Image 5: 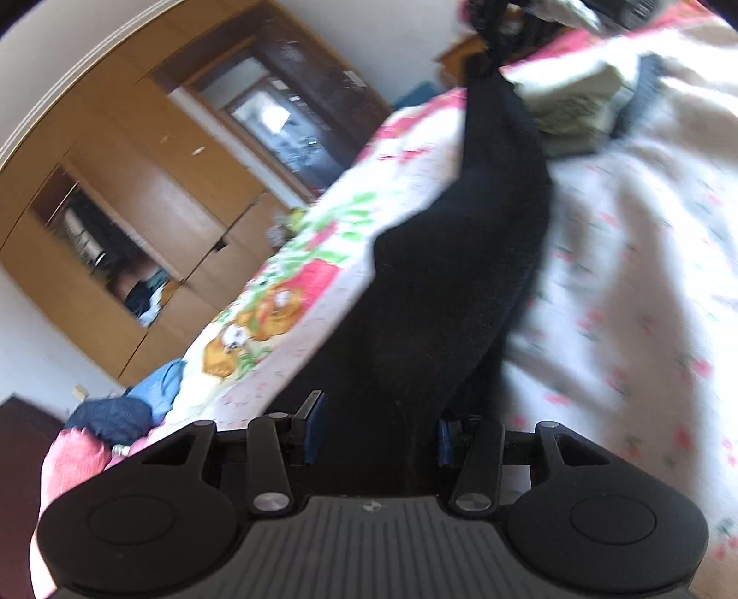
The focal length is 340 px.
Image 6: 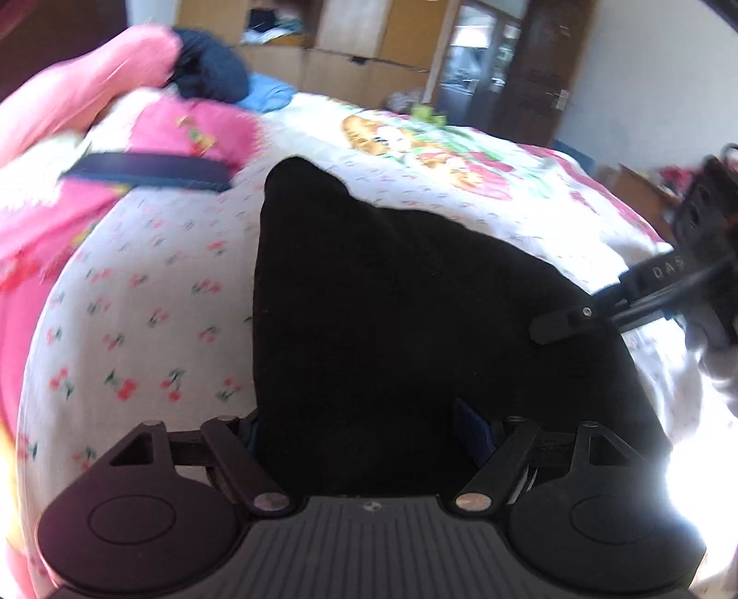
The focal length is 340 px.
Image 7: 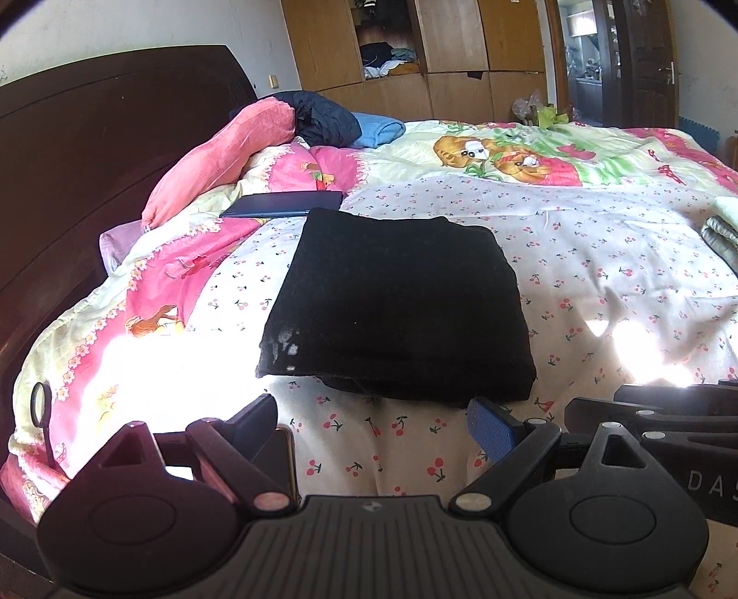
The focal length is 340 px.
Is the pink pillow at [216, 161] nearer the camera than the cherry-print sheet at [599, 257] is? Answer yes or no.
No
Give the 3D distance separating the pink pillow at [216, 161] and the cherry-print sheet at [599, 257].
I'd say 0.72 m.
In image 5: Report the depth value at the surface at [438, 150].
Roughly 0.55 m from the viewpoint.
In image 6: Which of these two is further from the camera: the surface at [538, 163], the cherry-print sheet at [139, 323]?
I think the surface at [538, 163].
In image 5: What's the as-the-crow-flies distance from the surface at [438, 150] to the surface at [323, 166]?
Roughly 3.33 m in a straight line.
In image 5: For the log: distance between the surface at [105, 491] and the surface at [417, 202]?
My estimate is 0.50 m.
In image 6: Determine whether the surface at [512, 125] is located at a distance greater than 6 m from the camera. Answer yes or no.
No
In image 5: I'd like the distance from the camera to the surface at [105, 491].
Close to 0.05 m.
